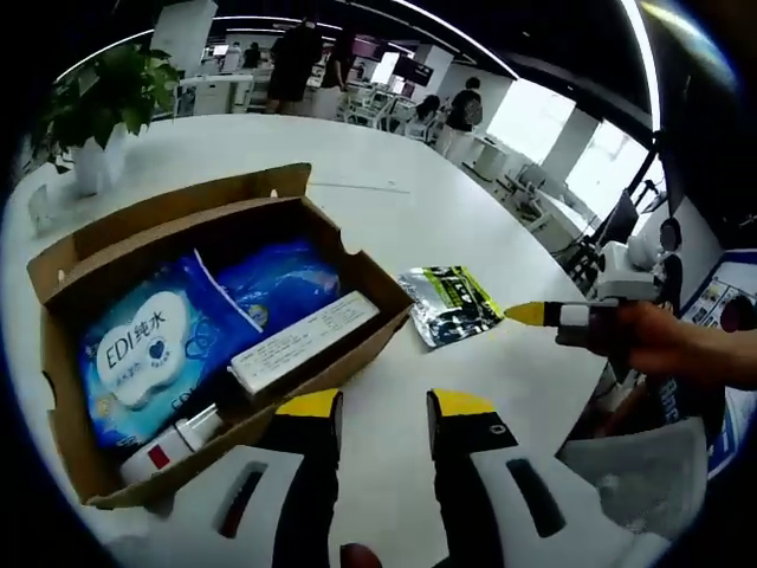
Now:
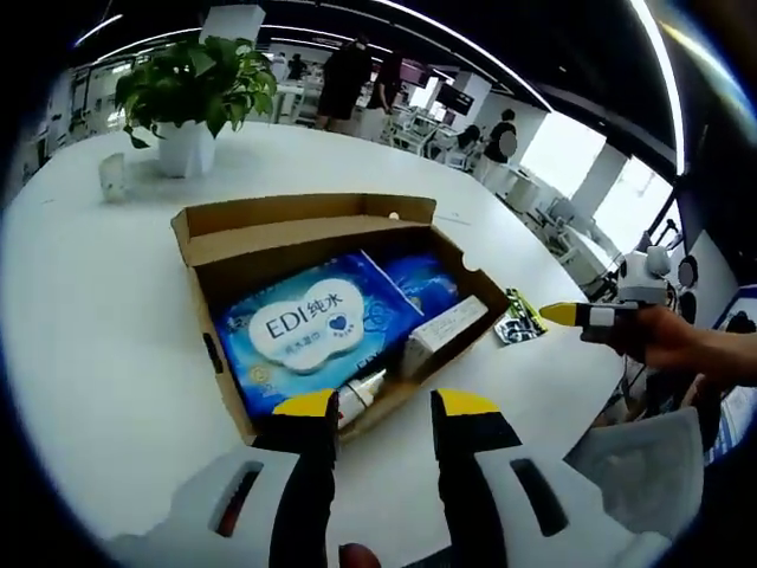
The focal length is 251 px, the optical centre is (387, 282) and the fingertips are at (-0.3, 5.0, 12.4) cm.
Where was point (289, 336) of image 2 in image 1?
[119, 366]
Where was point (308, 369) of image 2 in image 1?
[135, 404]
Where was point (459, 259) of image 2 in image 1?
[338, 240]
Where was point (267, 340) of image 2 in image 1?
[106, 370]
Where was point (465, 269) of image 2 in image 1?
[345, 252]
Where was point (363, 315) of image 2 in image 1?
[186, 337]
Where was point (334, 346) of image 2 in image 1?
[151, 378]
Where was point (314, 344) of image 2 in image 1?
[135, 377]
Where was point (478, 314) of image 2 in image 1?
[358, 320]
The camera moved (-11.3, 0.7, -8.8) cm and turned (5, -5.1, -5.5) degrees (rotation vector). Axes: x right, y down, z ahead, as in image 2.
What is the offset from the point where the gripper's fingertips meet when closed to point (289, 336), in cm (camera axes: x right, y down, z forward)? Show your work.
Same point in image 1: (119, 366)
Lens distortion: too large to triangulate
Depth by eye ≈ 19.3 cm
Right of the camera ≈ -8.2 cm
Down from the camera ≈ 4.5 cm
Offset = (right, down, depth) − fingertips = (-8.2, 4.5, 19.3) − (-0.3, 5.0, 12.4) = (-7.9, -0.5, 6.9) cm
Would closing now pinch that exact spot? no
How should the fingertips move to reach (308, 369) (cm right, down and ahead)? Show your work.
Same point in image 1: (135, 404)
Lens distortion: too large to triangulate
Depth by eye ≈ 18.4 cm
Right of the camera ≈ -6.3 cm
Down from the camera ≈ 6.9 cm
Offset = (right, down, depth) − fingertips = (-6.3, 6.9, 18.4) − (-0.3, 5.0, 12.4) = (-6.0, 1.9, 6.0) cm
Would closing now pinch that exact spot? no
